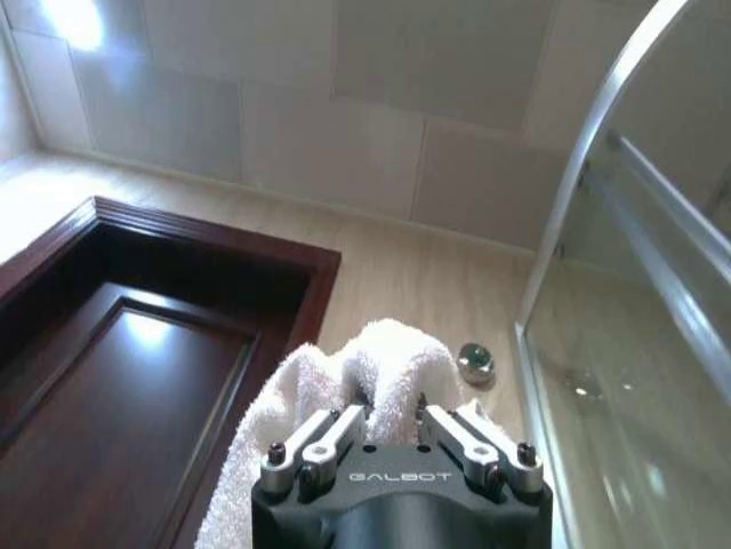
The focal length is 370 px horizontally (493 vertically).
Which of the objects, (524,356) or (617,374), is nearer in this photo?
(617,374)

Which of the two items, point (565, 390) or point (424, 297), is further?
point (424, 297)

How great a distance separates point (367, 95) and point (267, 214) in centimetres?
45.3

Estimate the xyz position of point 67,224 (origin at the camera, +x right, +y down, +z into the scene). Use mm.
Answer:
(-893, -118, 1102)

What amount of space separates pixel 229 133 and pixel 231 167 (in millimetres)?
95

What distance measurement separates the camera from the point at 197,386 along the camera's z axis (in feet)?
3.086

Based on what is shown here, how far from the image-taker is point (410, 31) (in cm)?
106.4

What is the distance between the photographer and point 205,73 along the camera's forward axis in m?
1.212

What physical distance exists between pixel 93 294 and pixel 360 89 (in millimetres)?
921

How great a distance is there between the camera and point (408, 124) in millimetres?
1180

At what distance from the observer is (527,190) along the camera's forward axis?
1197mm

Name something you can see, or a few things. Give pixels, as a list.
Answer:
- towel (377,373)

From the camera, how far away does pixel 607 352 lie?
0.683 m

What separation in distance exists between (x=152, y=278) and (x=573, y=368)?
1185mm

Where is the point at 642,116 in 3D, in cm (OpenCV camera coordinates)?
(76.0, -33.6, 103.2)

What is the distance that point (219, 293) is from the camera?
1.154 m

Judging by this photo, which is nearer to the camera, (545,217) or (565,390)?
(565,390)

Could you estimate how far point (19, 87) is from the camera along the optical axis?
52.43 inches
